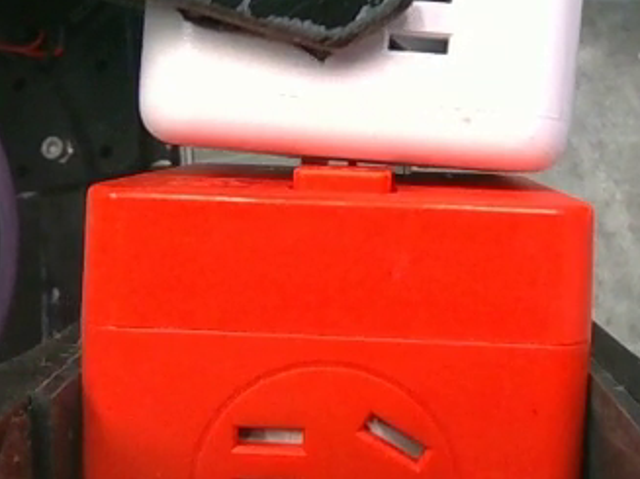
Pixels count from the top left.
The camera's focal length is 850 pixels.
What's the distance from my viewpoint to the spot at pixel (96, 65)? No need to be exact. 37 cm
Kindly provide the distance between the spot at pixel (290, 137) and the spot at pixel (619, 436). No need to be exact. 5 cm
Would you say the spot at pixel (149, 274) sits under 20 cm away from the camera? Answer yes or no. yes
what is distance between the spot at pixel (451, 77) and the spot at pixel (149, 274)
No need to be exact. 4 cm
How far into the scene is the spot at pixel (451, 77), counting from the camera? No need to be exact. 10 cm
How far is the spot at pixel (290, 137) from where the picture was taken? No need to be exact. 10 cm
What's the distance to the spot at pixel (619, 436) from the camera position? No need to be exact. 9 cm
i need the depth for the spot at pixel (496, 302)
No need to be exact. 9 cm
